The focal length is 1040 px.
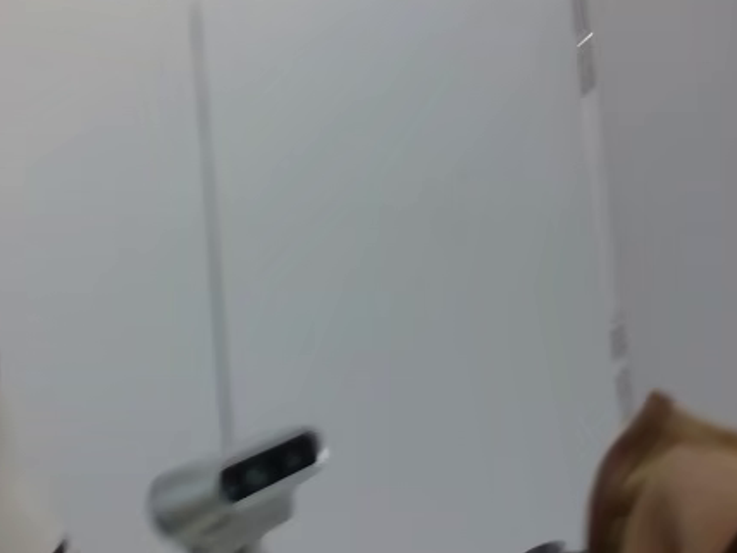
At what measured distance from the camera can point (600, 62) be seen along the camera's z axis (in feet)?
3.50

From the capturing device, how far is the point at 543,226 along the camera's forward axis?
1.04m

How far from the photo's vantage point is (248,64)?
0.96m

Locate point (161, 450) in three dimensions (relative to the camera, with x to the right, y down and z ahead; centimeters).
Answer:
(-17.7, 14.8, 89.3)

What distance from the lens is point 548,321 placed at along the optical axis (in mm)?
1026

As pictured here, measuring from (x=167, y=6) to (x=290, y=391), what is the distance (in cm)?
36.7

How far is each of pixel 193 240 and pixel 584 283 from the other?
392mm

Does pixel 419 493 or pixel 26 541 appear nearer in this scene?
pixel 26 541

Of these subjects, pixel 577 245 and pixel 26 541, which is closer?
pixel 26 541

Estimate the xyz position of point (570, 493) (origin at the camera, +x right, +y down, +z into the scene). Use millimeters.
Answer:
(195, 209, 1010)

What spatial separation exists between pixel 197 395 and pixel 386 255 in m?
0.22

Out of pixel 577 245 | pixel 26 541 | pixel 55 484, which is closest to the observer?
pixel 26 541

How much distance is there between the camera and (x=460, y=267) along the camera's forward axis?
3.295 feet

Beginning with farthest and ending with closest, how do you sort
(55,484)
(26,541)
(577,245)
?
1. (577,245)
2. (55,484)
3. (26,541)

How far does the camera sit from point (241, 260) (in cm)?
93.8

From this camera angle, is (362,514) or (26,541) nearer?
(26,541)

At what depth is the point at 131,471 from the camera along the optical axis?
0.88m

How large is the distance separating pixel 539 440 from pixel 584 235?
0.21m

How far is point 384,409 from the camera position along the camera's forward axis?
961 mm

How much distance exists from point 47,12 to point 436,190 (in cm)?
38.7

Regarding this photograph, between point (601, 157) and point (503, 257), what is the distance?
0.508ft

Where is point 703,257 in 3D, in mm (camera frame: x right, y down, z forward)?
(302, -17, 945)

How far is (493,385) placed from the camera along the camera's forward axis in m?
1.00
